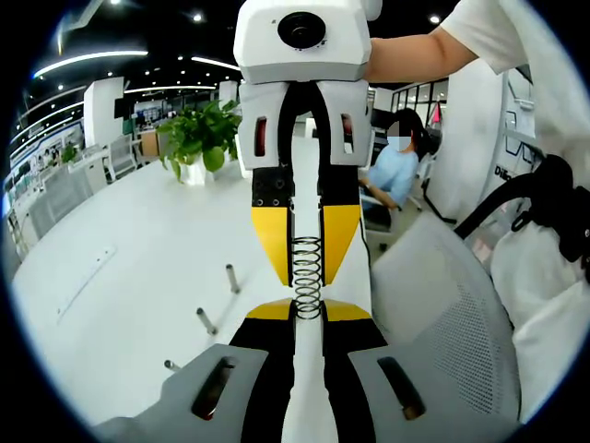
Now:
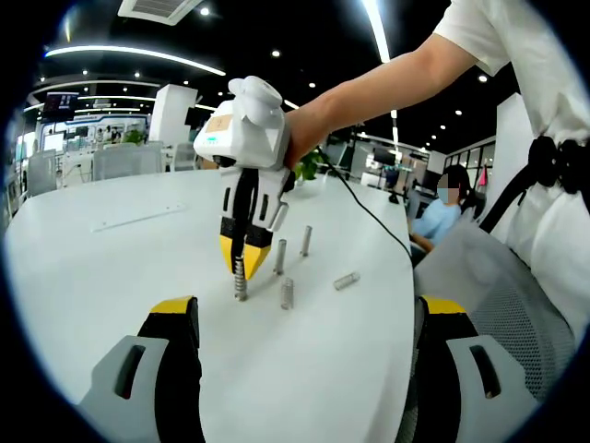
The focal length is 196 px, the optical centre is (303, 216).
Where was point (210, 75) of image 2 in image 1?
[132, 59]
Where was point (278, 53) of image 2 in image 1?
[201, 17]
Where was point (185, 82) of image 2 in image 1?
[109, 74]
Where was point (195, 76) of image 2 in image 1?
[117, 65]
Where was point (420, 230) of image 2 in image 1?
[376, 180]
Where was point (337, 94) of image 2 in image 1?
moved
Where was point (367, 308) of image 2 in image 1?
[316, 357]
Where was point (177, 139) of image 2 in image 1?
[110, 137]
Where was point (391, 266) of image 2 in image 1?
[343, 274]
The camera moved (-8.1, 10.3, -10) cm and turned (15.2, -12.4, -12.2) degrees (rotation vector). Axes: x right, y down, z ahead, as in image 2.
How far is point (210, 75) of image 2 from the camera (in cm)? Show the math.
In image 1: (132, 59)
Lens distortion: too large to triangulate
Estimated depth ≈ 367.6 cm
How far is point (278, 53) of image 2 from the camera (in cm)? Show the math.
In image 1: (201, 17)
Lens distortion: too large to triangulate
Estimated depth ≈ 287.4 cm
